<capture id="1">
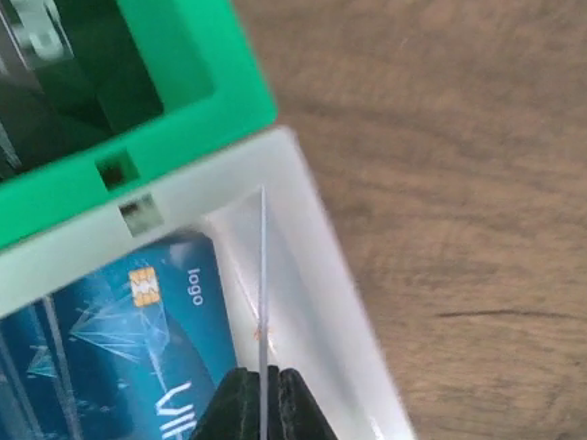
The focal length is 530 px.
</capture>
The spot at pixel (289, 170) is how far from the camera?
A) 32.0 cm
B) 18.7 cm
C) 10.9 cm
C
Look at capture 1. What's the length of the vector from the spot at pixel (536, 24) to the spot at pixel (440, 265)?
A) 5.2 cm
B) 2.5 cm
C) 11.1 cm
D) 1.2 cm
C
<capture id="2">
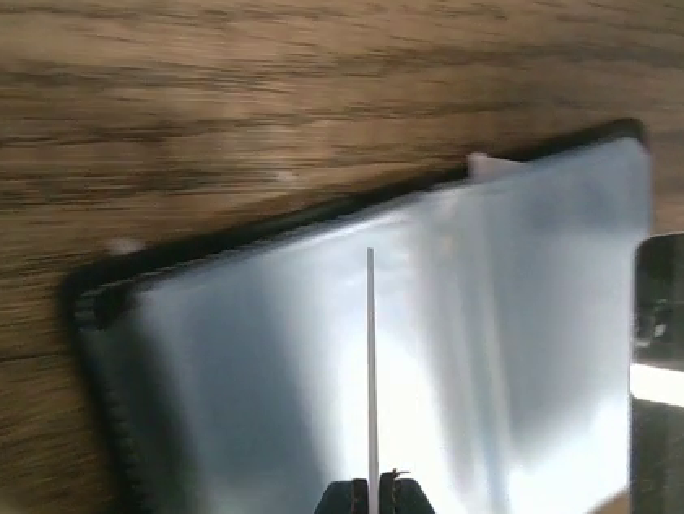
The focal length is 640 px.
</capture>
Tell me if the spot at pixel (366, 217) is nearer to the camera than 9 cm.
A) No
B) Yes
A
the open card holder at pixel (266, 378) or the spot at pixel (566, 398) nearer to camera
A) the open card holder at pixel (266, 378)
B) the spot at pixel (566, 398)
A
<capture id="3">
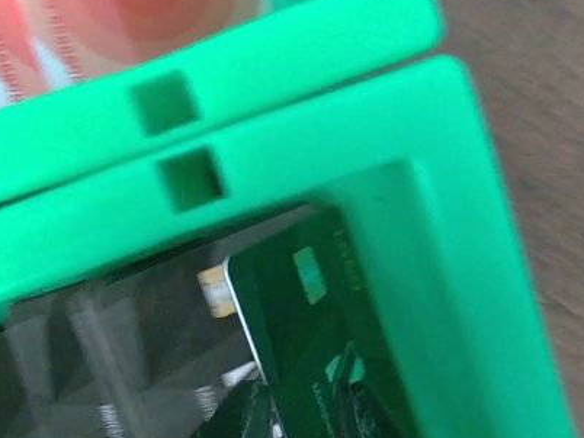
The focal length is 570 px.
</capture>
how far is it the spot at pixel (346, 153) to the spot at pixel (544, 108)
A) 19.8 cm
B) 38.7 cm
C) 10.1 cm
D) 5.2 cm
C
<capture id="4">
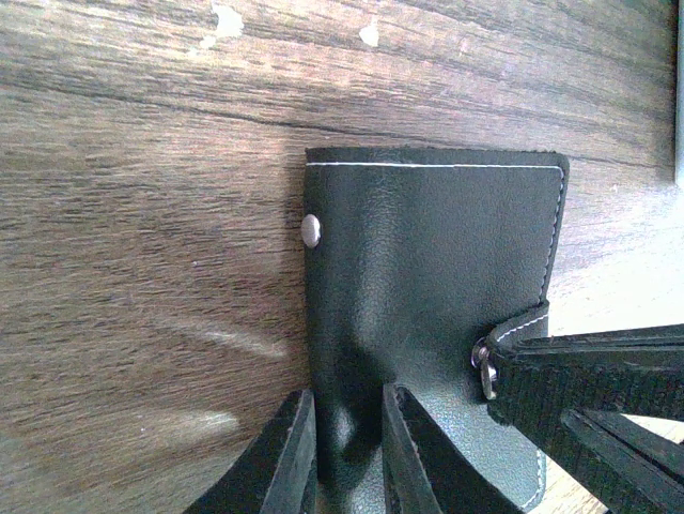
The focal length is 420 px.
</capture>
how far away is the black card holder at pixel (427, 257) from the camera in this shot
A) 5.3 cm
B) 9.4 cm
B
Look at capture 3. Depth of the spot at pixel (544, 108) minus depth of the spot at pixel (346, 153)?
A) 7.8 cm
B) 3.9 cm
A
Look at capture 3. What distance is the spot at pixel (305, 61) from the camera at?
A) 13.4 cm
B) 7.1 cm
B
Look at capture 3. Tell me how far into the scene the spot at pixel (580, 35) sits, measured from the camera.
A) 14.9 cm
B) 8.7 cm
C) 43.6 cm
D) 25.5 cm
A
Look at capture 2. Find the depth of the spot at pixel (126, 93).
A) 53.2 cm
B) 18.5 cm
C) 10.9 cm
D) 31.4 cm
C
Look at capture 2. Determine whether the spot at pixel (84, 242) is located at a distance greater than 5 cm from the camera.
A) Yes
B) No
A
